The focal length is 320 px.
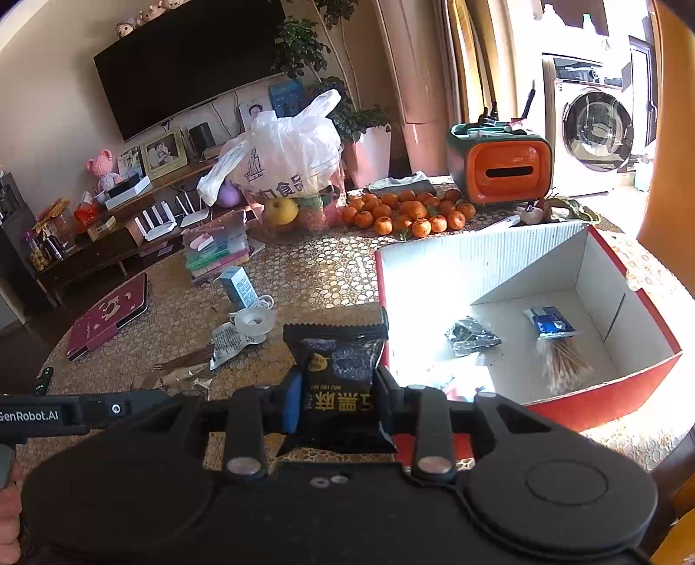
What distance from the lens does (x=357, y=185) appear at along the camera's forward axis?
1.765 m

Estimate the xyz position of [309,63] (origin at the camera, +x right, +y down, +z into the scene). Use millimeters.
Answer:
(-164, -1233, 1386)

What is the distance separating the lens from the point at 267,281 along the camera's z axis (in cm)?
55.6

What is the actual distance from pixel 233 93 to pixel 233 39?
36.2cm

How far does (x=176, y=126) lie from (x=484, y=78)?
5.798 feet

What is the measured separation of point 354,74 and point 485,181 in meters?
1.368

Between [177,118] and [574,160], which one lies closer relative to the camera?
[574,160]

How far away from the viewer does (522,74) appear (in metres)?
1.043

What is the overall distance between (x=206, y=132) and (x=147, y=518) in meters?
2.059

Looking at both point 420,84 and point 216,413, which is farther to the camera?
point 420,84

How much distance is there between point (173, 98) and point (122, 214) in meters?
0.808

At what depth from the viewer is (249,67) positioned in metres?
1.428

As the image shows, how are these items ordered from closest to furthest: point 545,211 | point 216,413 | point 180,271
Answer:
1. point 216,413
2. point 545,211
3. point 180,271

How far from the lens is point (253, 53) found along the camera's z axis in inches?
53.85

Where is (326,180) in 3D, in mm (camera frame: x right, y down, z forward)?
(-26, -214, 571)

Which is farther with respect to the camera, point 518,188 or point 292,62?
point 292,62

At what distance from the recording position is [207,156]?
63.84 inches

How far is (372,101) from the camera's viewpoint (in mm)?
1559

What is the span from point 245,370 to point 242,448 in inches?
14.61

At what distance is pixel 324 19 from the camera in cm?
122.3

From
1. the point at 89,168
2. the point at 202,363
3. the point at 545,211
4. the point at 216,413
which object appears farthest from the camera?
the point at 89,168

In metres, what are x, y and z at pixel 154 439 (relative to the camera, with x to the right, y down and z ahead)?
(-0.042, 0.032, 0.059)

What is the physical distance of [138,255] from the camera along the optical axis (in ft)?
6.270
